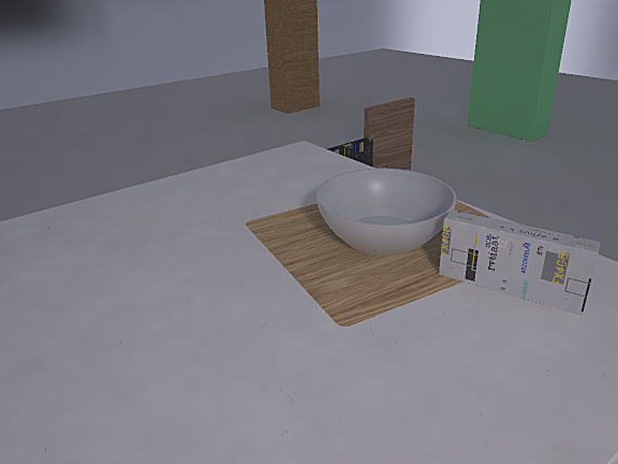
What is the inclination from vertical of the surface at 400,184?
22 degrees

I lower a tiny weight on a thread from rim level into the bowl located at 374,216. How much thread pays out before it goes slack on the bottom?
6.5 centimetres

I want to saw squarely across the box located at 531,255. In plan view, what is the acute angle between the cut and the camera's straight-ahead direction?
33 degrees

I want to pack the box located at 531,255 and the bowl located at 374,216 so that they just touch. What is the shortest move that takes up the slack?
1.1 centimetres

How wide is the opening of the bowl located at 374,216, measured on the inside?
18.9 centimetres

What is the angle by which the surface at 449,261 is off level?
90 degrees

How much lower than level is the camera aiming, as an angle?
28 degrees

